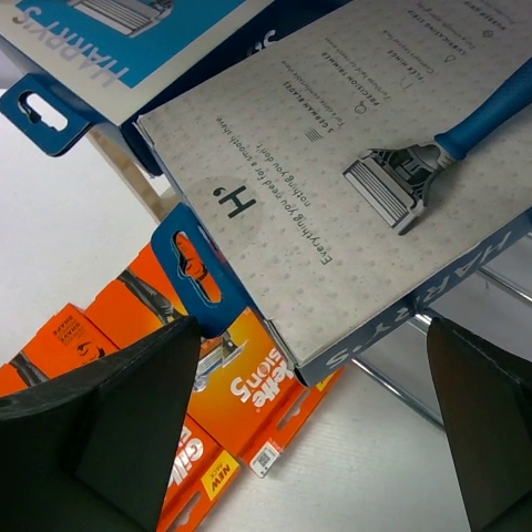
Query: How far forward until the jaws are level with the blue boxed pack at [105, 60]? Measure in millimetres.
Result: 97 mm in the pointing direction.
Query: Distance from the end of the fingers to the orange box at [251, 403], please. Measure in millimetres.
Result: Estimated at 187 mm.
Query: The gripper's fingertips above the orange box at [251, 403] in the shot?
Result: Yes.
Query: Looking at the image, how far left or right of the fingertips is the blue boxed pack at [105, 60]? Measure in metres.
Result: 0.083 m to the left, approximately.
